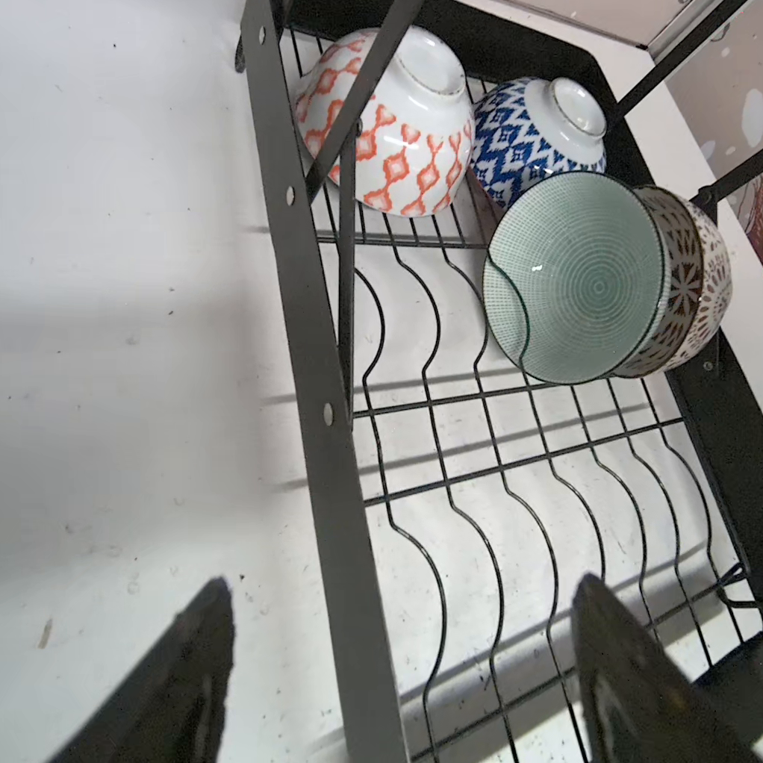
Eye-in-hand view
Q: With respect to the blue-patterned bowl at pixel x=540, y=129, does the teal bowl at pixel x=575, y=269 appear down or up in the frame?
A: Down
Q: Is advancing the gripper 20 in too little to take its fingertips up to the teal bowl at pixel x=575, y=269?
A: No
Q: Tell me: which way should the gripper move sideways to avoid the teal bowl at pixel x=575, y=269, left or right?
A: Left
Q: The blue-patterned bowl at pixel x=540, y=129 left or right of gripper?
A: Right
